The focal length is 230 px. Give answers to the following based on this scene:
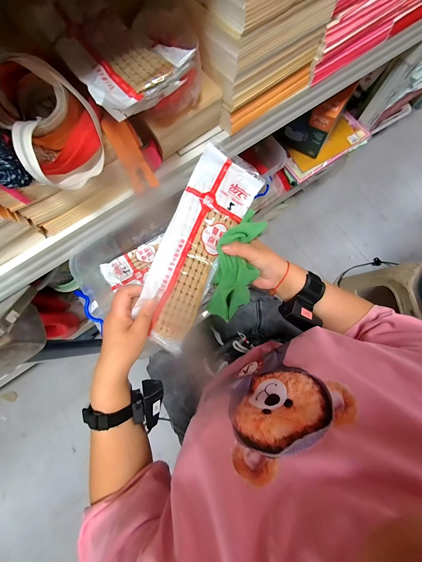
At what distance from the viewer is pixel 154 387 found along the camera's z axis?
33.6 cm

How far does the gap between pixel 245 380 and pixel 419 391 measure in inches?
6.89

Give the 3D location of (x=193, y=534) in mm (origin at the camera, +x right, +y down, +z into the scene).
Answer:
(-14, 201, 180)

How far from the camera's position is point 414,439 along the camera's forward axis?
170 mm

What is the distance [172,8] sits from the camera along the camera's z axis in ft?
1.030

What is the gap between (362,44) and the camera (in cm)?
43.3

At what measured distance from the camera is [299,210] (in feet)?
3.499

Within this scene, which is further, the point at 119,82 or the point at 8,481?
the point at 8,481

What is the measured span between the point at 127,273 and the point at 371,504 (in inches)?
20.10

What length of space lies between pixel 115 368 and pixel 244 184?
326 millimetres

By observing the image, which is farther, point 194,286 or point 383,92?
point 383,92

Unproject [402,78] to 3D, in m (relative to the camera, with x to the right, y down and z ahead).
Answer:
(0.518, -0.549, 0.613)

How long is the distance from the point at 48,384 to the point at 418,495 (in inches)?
46.85

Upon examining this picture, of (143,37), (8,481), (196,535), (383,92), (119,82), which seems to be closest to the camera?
(196,535)

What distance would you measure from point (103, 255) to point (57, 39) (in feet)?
1.152

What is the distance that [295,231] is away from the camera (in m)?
1.075

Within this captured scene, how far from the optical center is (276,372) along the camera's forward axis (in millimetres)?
281

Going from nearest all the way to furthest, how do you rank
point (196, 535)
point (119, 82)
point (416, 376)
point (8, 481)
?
point (196, 535) < point (416, 376) < point (119, 82) < point (8, 481)

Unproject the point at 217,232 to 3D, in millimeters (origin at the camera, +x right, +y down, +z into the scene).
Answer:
(10, -76, 355)

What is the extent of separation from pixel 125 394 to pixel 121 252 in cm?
33.0

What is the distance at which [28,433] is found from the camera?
3.117 feet

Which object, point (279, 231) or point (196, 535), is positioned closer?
point (196, 535)

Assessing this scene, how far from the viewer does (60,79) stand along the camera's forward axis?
258 mm
